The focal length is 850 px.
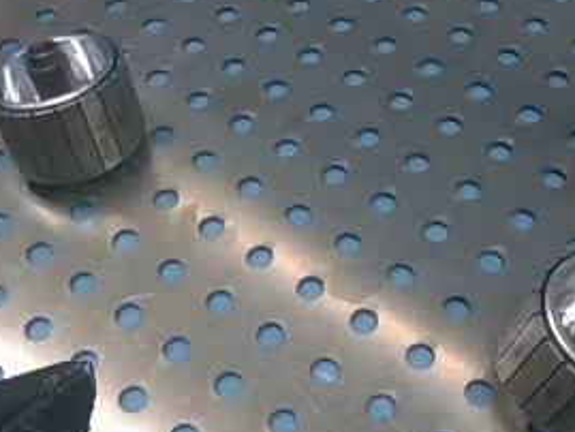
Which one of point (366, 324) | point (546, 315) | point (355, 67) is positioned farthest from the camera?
point (355, 67)

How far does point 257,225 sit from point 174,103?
0.050 m

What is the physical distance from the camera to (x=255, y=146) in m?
0.239

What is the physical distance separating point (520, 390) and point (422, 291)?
0.039 meters

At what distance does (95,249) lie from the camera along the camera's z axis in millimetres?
219

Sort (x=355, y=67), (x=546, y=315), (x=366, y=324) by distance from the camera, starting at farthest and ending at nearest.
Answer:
(x=355, y=67) > (x=366, y=324) > (x=546, y=315)

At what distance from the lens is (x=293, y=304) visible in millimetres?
209

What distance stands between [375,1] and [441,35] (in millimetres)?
25

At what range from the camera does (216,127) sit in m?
0.244

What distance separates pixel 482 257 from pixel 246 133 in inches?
2.92

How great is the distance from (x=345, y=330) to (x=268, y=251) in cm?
3.0

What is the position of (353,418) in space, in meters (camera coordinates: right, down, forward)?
(0.015, 0.046, 0.191)

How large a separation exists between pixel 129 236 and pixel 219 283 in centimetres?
2.9

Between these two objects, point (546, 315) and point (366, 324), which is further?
point (366, 324)

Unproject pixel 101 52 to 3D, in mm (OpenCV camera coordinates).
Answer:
(-49, -42, 225)

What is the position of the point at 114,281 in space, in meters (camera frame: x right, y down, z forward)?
(-0.044, 0.017, 0.214)

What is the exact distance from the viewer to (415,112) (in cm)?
24.6

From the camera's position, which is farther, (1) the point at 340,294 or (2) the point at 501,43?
(2) the point at 501,43

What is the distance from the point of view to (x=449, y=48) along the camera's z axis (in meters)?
0.262

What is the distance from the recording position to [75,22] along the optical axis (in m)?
0.269

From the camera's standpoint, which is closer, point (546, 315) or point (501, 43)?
point (546, 315)

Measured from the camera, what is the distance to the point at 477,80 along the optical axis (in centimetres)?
25.4

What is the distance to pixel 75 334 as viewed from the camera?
0.671ft
